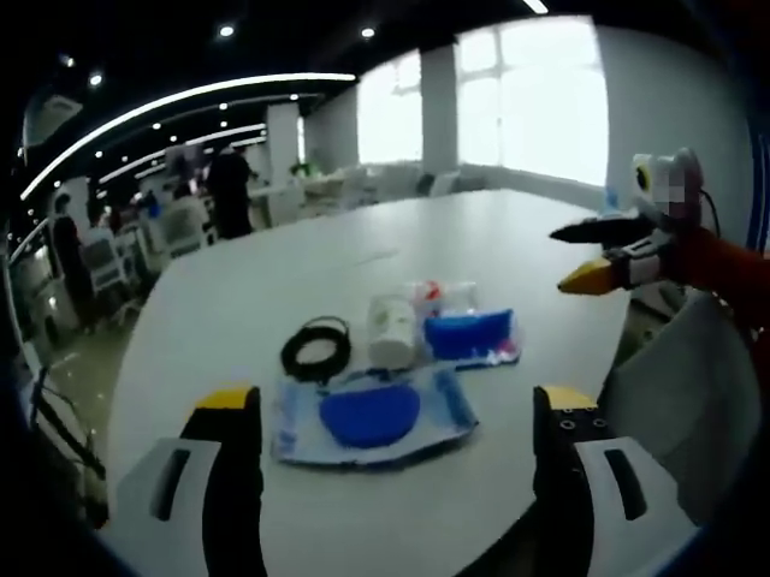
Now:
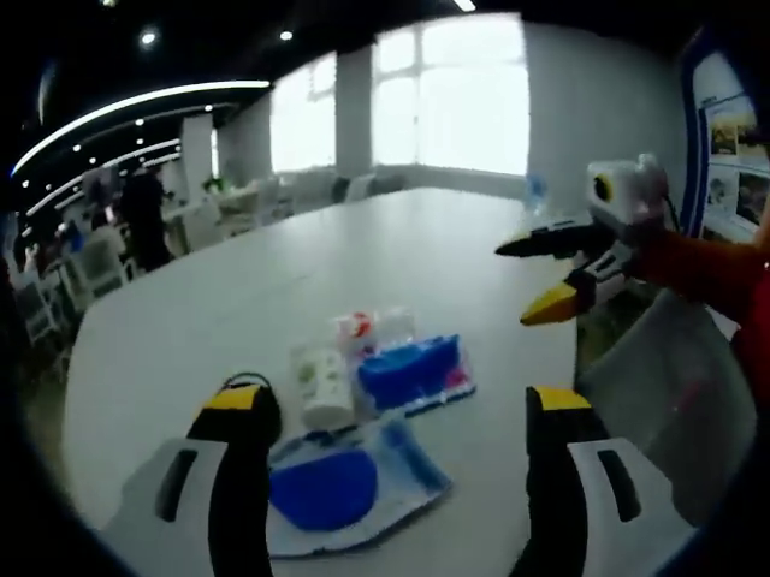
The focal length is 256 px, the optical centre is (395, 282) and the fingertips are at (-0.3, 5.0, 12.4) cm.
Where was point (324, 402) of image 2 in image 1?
[391, 337]
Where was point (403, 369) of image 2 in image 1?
[461, 328]
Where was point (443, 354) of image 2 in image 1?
[496, 323]
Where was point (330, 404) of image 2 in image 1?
[395, 339]
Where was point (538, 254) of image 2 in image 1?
[587, 241]
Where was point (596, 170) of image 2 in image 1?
[638, 161]
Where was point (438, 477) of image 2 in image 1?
[469, 417]
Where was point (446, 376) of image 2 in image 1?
[498, 343]
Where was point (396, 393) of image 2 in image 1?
[452, 348]
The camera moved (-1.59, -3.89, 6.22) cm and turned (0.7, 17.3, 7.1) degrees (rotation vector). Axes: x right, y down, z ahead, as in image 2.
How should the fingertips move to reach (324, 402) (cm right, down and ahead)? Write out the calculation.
In image 1: (391, 337)
Lens distortion: too large to triangulate
Depth by eye ≈ 20.9 cm
Right of the camera ≈ -6.5 cm
Down from the camera ≈ 10.9 cm
From the fingertips = (right, down, depth) - fingertips = (-6.5, 10.9, 20.9) - (-0.3, 5.0, 12.4) = (-6.2, 5.9, 8.5) cm
Between the fingers? no
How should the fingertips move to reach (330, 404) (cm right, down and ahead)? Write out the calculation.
In image 1: (395, 339)
Lens distortion: too large to triangulate
Depth by eye ≈ 20.9 cm
Right of the camera ≈ -5.9 cm
Down from the camera ≈ 11.1 cm
From the fingertips = (right, down, depth) - fingertips = (-5.9, 11.1, 20.9) - (-0.3, 5.0, 12.4) = (-5.6, 6.1, 8.5) cm
Between the fingers? no
